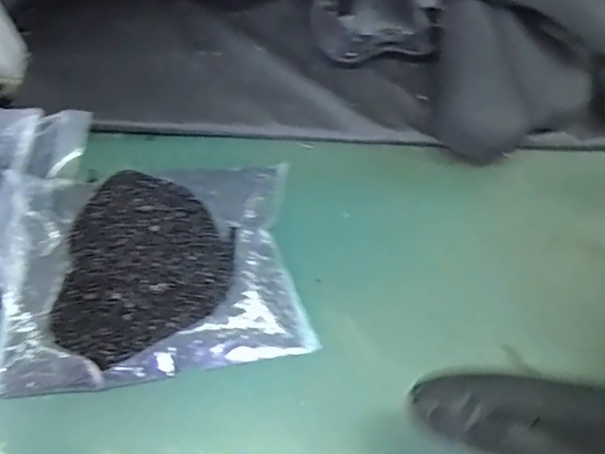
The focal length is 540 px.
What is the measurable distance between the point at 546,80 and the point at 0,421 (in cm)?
65.6

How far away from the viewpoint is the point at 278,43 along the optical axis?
25.71 inches

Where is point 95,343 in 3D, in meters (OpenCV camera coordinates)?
(-0.193, 0.108, 0.491)

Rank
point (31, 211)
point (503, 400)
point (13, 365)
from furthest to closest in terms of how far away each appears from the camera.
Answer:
point (31, 211) > point (13, 365) > point (503, 400)

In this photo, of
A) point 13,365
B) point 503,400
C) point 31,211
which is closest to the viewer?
point 503,400

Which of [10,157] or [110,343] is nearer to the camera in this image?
[110,343]

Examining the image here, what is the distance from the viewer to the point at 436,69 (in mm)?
618

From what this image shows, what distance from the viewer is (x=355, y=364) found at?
1.616ft

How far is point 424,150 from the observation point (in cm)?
60.8

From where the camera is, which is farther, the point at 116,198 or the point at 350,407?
the point at 116,198

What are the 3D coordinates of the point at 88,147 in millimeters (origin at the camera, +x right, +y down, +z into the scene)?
(-245, -91, 605)

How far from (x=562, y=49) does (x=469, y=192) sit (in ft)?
0.563

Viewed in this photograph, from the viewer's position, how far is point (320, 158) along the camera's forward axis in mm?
606

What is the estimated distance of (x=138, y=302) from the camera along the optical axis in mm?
510

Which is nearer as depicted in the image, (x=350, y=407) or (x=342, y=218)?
(x=350, y=407)

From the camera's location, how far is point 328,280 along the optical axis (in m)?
0.538

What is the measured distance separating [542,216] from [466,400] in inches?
11.94

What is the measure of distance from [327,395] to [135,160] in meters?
0.335

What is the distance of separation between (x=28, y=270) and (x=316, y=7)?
1.345 feet

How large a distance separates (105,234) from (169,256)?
3.02 inches

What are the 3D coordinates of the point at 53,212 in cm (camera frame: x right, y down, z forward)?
(-25.5, -1.5, 53.7)

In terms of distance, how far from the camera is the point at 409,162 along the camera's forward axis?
60.1cm

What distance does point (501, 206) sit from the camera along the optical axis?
1.878ft
